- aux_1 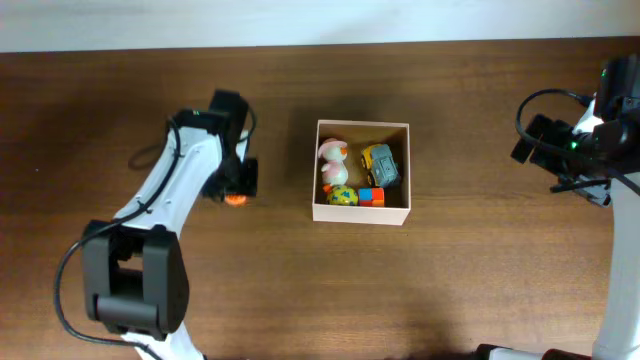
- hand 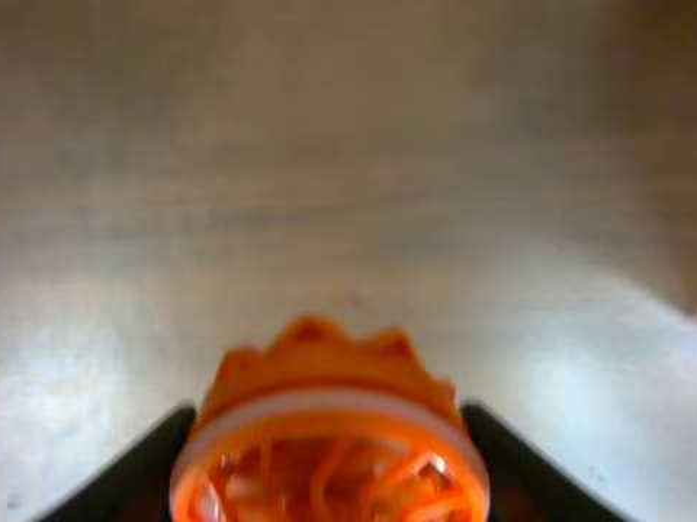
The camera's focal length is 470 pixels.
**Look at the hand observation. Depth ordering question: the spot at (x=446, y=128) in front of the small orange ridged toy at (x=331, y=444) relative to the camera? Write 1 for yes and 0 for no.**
0

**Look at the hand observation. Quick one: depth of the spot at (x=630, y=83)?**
14.3 cm

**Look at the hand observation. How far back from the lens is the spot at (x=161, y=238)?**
16.1 cm

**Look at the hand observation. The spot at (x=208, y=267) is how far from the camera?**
16.6 cm

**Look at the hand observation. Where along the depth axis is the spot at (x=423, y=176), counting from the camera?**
15.4 cm

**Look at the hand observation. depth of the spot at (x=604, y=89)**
14.3 cm

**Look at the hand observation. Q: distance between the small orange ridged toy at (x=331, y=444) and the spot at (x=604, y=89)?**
13.3 cm

